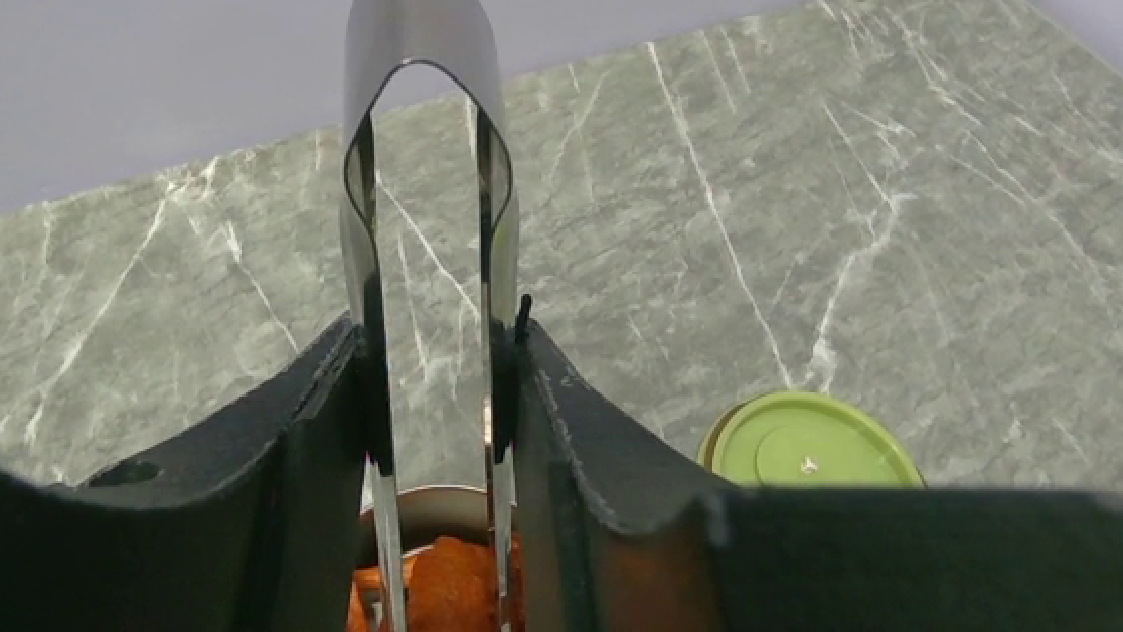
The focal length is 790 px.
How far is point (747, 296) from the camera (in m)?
0.464
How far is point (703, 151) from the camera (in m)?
0.533
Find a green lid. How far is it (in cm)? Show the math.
Pixel: (789, 435)
Endpoints: (707, 439), (894, 439)
Size in the image = 894 − 707 = 187 px
Actual size ≈ 9.4 cm
Depth = focal length × actual size / size in the image = 790 × 9.4 / 187 = 39.7 cm
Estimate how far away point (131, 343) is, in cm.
43.3
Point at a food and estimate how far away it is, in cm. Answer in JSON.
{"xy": [449, 576], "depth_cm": 31.5}
